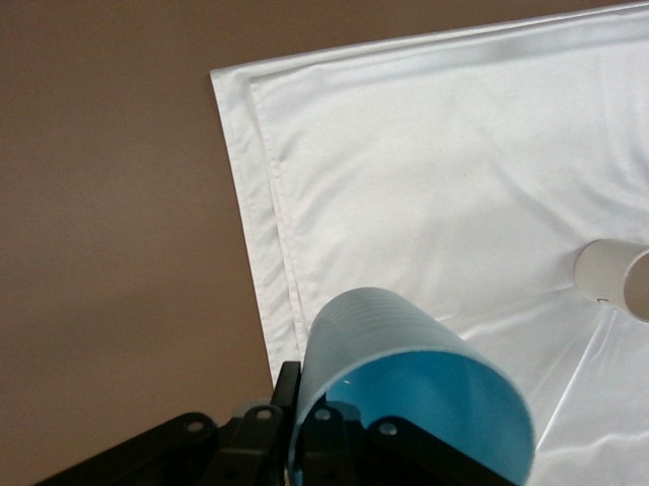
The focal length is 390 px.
Question: Please tell me the depth of the cup @ 406,390 as seen from the camera.
A: 18.9 cm
B: 45.8 cm
C: 29.4 cm
D: 12.1 cm
Answer: A: 18.9 cm

Question: Please tell me the depth of the spot at pixel 397,18 as seen from the camera.
A: 46.8 cm
B: 85.5 cm
Answer: A: 46.8 cm

Question: Please tell me the depth of the spot at pixel 516,282 as seen from the camera.
A: 53.4 cm
B: 25.8 cm
C: 110.3 cm
Answer: A: 53.4 cm

Question: Please tell me the depth of the spot at pixel 436,248 as seen from the camera.
A: 225.9 cm
B: 138.0 cm
C: 84.3 cm
D: 51.5 cm
Answer: D: 51.5 cm

